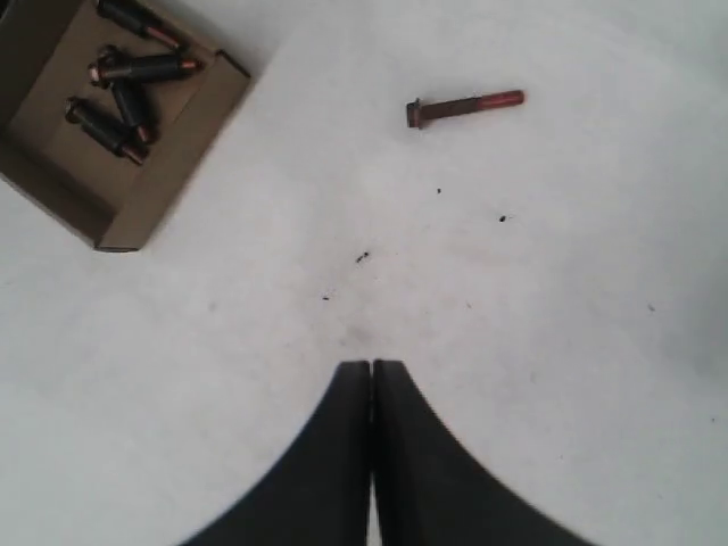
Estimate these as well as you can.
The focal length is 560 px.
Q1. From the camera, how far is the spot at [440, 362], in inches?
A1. 15.2 in

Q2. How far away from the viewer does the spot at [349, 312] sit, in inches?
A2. 15.7 in

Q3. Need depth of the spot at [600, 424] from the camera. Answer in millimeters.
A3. 366 mm

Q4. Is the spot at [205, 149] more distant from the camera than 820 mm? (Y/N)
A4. N

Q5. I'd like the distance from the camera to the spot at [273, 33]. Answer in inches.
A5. 16.2 in

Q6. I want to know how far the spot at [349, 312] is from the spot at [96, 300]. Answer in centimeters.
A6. 19.9 cm

